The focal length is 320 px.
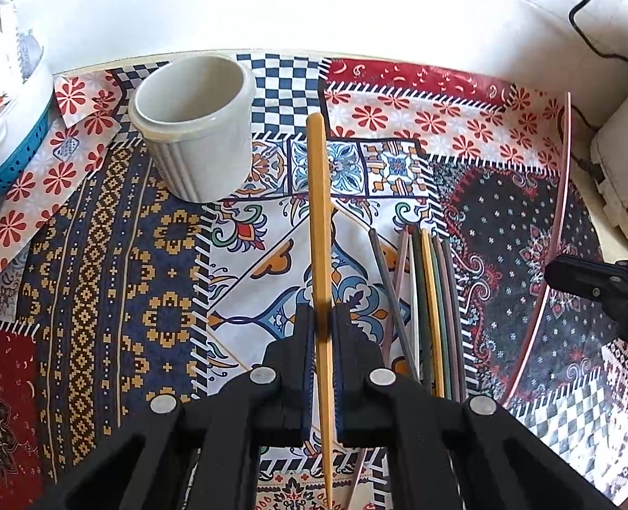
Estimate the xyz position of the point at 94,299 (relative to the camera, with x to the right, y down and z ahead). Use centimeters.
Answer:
(-17.4, 3.8, 21.3)

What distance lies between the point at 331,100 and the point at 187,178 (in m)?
0.190

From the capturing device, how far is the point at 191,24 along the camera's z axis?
9.95 inches

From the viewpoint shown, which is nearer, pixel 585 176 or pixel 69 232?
pixel 69 232

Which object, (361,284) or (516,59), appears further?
(516,59)

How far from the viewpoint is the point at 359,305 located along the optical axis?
0.240 meters

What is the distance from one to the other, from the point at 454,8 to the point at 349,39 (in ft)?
0.403

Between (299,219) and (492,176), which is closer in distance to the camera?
(299,219)

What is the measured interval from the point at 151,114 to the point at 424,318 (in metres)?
0.255

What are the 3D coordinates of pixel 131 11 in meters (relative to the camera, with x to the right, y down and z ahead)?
(-0.192, -0.244, 0.220)

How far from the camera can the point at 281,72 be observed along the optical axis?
0.310 meters

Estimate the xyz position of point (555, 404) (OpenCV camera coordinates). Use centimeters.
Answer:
(22.1, 14.5, 21.5)

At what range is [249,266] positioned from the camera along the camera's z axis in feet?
0.793

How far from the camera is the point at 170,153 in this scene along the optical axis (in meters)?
0.194

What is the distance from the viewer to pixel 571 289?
0.140 metres

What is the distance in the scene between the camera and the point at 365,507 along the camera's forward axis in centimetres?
17.7

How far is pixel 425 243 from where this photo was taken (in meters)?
0.257

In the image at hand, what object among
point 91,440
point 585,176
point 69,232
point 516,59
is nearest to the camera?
point 91,440

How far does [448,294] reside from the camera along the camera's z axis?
0.244 m

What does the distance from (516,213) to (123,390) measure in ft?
1.300

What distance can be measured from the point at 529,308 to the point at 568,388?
9.8cm

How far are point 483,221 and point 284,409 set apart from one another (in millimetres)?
283

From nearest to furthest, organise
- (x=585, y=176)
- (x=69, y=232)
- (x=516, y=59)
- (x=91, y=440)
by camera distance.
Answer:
(x=91, y=440) < (x=69, y=232) < (x=516, y=59) < (x=585, y=176)
